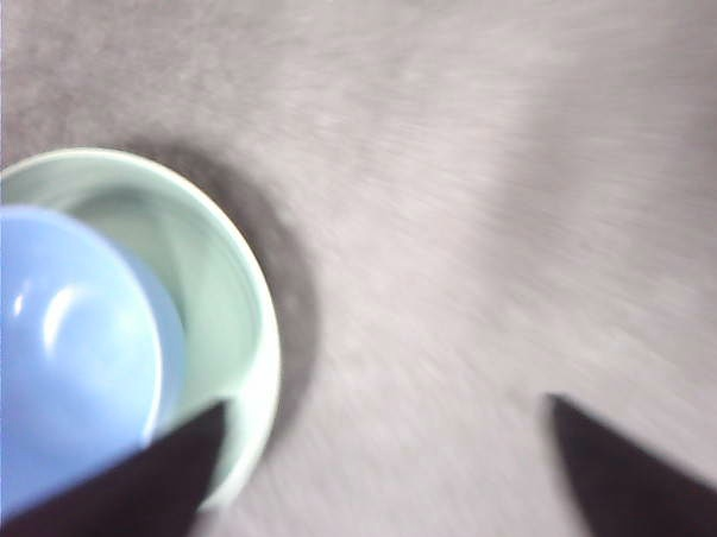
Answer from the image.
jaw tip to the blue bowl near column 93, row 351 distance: 217mm
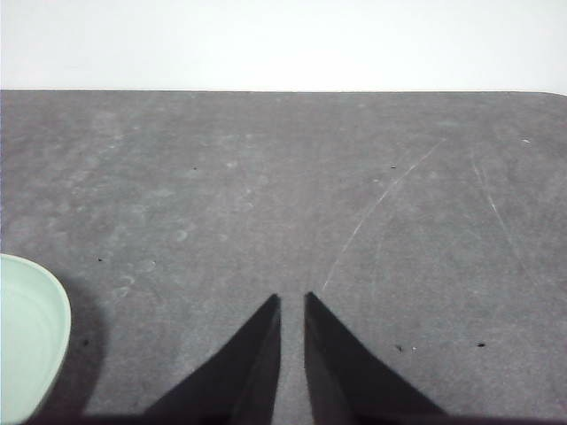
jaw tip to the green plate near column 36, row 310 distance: 219mm
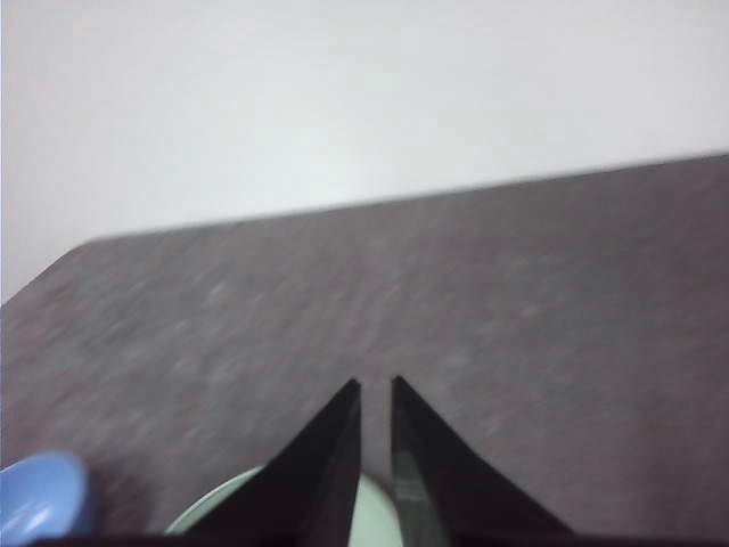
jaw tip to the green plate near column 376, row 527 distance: 263mm
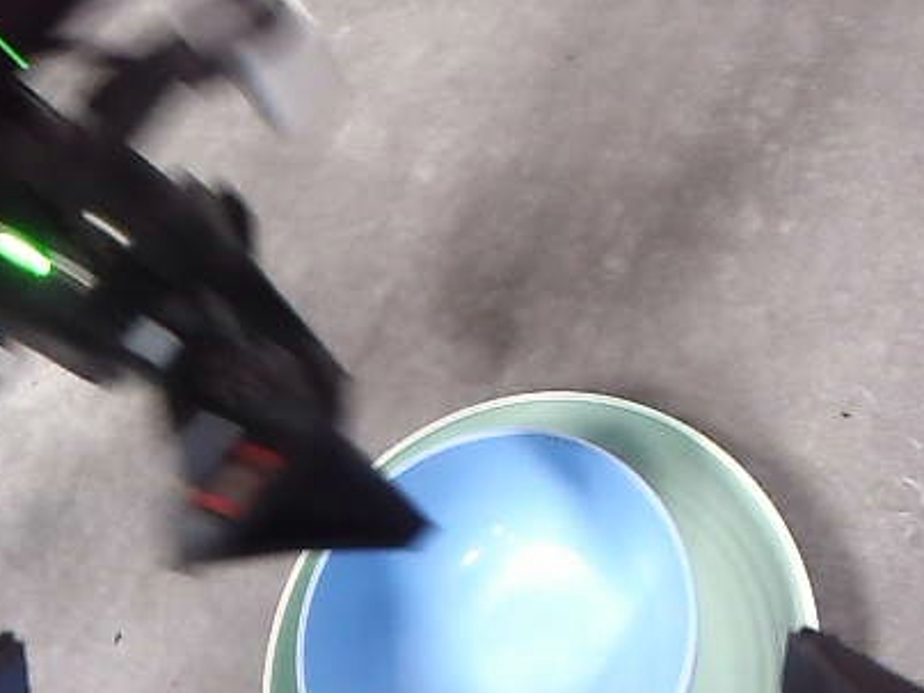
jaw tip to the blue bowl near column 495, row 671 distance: 268mm
